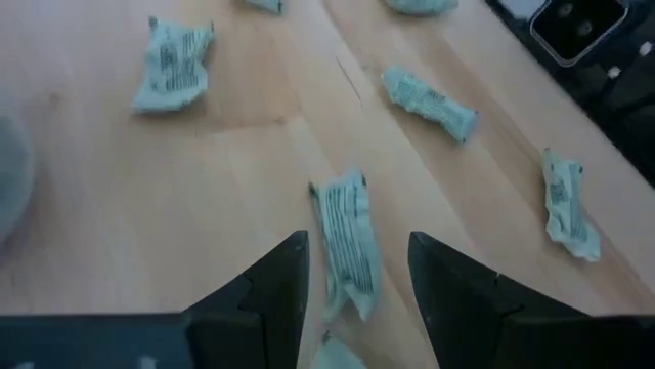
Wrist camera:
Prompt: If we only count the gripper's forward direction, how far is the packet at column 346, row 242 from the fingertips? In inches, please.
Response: 0.5 inches

